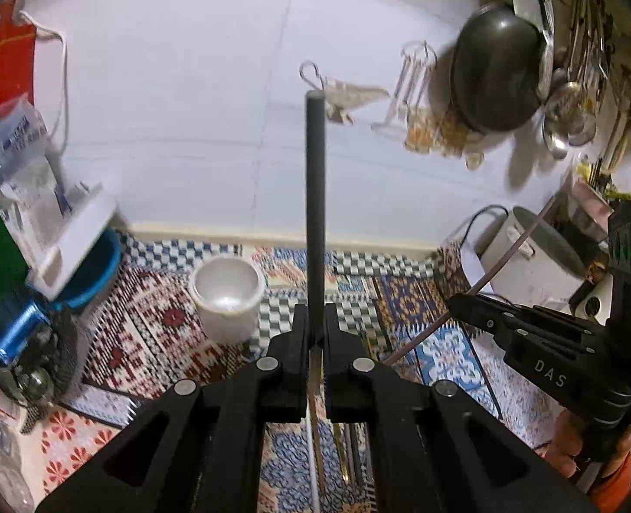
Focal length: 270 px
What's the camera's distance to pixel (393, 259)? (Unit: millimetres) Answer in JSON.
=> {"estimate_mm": 535}
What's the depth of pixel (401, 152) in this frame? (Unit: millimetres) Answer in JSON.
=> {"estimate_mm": 394}
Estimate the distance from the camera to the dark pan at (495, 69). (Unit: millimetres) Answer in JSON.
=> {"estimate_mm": 231}
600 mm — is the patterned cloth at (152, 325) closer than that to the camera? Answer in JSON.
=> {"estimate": true}
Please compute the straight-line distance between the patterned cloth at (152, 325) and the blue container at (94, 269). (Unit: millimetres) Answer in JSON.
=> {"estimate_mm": 128}
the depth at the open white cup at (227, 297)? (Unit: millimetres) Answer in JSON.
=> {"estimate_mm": 343}
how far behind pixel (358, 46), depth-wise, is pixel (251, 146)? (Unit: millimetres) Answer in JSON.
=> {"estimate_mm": 83}
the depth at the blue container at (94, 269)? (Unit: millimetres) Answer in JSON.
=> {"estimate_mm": 298}
